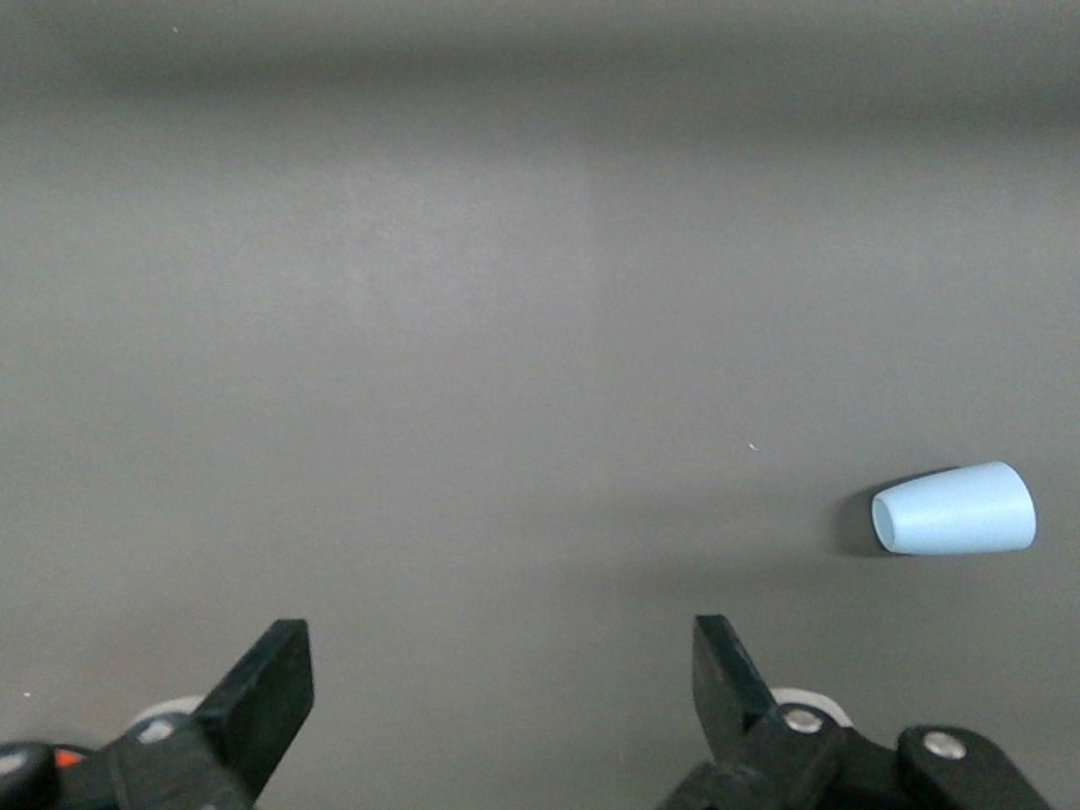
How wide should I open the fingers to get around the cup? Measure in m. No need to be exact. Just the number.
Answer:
0.07
